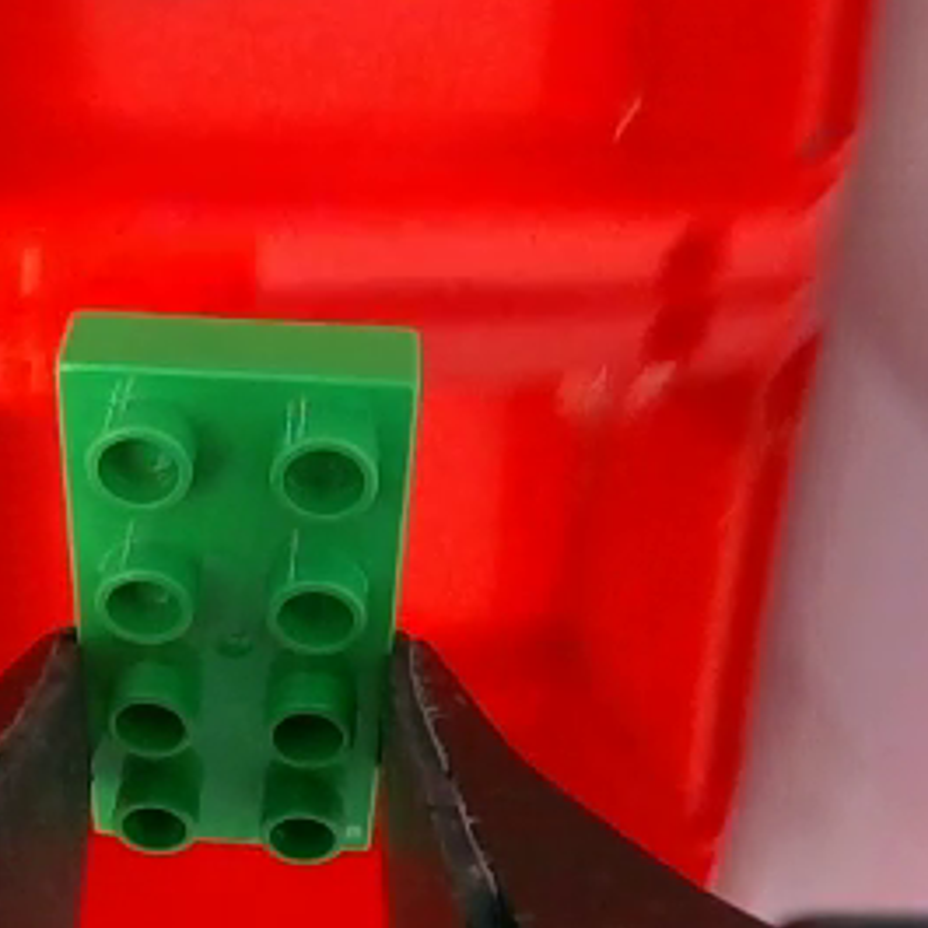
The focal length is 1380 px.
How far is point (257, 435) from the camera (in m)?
0.120
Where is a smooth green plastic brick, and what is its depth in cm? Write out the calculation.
Pixel: (236, 449)
Edges: (74, 580), (396, 596)
Size in pixels = √((396 − 74)² + (596 − 580)²) = 322 px
True size ≈ 3.0 cm
Depth = focal length × true size ÷ size in pixels = 1380 × 3.0 ÷ 322 = 12.9 cm
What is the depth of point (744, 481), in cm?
22.8
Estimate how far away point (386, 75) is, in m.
0.225
